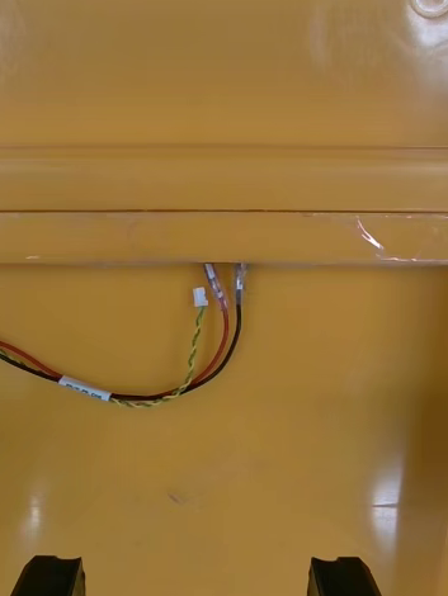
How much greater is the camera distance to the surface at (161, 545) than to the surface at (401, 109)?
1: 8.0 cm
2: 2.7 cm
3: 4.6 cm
3
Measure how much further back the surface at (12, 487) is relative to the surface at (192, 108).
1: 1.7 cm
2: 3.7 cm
2
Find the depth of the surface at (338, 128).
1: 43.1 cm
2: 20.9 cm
2
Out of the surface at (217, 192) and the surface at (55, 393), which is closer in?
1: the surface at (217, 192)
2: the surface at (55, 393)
1
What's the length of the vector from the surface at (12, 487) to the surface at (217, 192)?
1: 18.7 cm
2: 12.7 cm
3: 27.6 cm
1
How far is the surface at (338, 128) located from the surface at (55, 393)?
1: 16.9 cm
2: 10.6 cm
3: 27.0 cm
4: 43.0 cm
1
